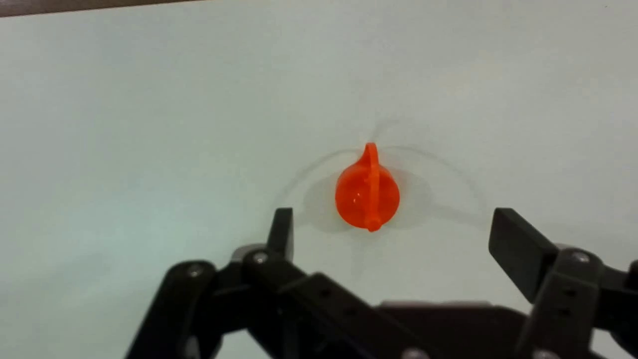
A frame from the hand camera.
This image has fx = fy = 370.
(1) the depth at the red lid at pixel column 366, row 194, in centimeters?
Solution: Approximately 22.5 cm.
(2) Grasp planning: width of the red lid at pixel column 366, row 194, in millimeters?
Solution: Close to 42 mm.
